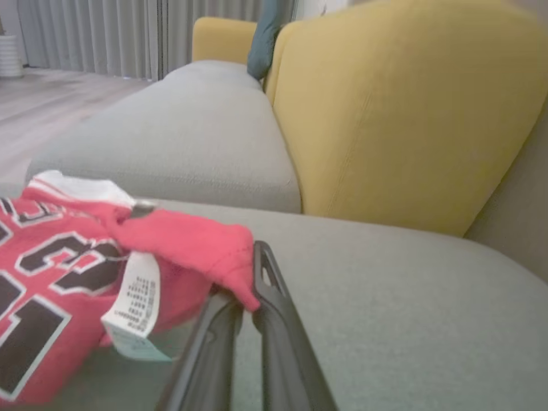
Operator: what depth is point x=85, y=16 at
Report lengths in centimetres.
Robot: roughly 292.2 cm
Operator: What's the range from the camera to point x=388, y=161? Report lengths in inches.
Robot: roughly 18.7 in
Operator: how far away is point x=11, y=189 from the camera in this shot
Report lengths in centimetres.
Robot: roughly 34.5 cm
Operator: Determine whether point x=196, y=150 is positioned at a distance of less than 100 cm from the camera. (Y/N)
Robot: Y
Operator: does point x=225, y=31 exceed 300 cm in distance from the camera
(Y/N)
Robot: N
